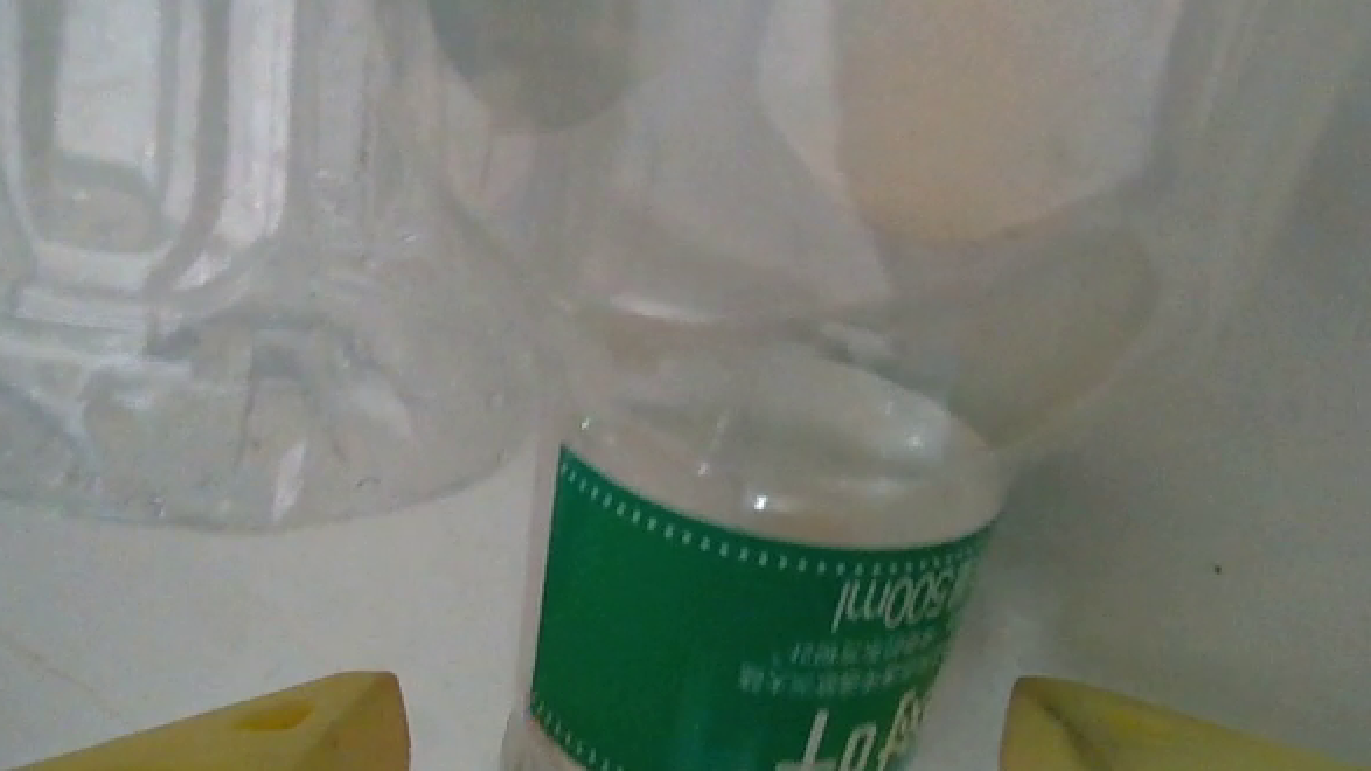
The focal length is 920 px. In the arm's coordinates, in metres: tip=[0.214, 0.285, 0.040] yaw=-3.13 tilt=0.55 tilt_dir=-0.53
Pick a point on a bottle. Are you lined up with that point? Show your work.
Bottle: pixel (872, 148)
Where the gripper would land: (706, 720)
Offset right in the picture ≈ 0.007 m
Offset up in the picture ≈ 0.058 m
Picture right, in the arm's axes = (cos(yaw), sin(yaw)) = (cos(-3.13), sin(-3.13)) = (-1.000, -0.012)
Picture up, in the arm's axes = (-sin(yaw), cos(yaw)) = (0.012, -1.000)
Move = offset right × picture right + offset up × picture up = 0.007 × (-1.000, -0.012) + 0.058 × (0.012, -1.000) = (-0.006, -0.058) m
Goal = tip + move = (0.214, 0.285) + (-0.006, -0.058) = (0.208, 0.227) m
Distance to move = √((-0.006)² + (-0.058)²) = 0.058 m
Lined up (within 0.02 m)? 0.058 ≥ 0.02, so no
